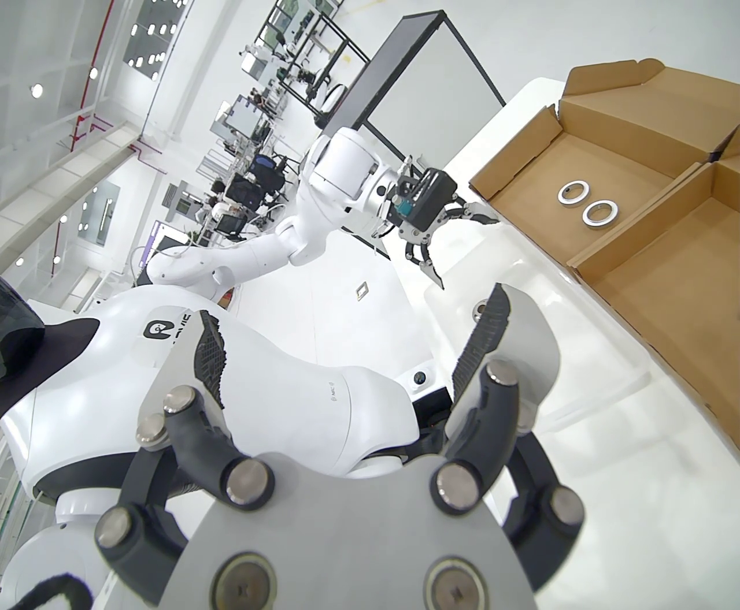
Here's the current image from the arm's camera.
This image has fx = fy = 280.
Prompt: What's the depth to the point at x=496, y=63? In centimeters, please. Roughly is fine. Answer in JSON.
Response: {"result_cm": 189}

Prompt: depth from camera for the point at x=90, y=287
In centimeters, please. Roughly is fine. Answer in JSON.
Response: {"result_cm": 490}

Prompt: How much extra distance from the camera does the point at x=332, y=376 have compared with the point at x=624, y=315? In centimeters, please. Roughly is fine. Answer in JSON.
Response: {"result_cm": 19}

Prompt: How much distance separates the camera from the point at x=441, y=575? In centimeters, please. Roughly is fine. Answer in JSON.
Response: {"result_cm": 4}

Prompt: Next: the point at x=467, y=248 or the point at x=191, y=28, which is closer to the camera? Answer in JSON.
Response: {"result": "point at x=467, y=248"}

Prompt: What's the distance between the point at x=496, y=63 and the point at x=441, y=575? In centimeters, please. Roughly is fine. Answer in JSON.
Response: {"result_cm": 273}

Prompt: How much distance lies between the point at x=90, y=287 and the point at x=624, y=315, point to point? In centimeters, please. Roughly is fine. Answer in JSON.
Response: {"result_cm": 687}

